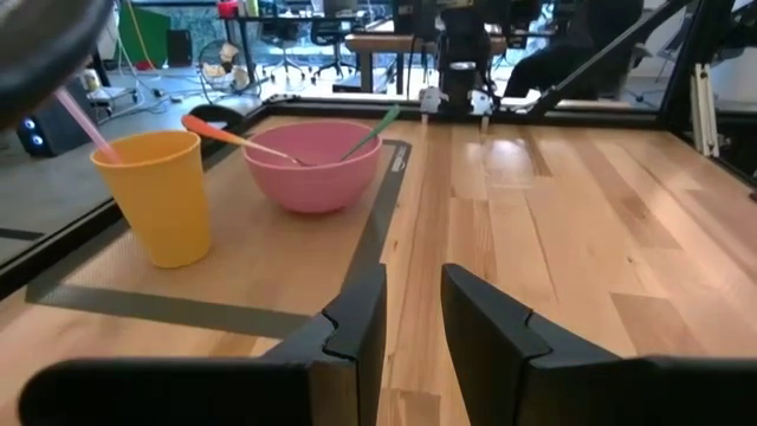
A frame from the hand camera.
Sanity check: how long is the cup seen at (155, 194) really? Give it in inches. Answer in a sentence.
Along its longest axis, the cup seen at (155, 194) measures 4.8 inches.
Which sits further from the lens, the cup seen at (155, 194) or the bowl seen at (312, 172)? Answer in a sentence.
Comparing the cup seen at (155, 194) and the bowl seen at (312, 172), the more distant object is the bowl.
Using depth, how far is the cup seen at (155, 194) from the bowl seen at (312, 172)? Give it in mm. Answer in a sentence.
Measured point to point, the cup seen at (155, 194) and the bowl seen at (312, 172) are 132 millimetres apart.
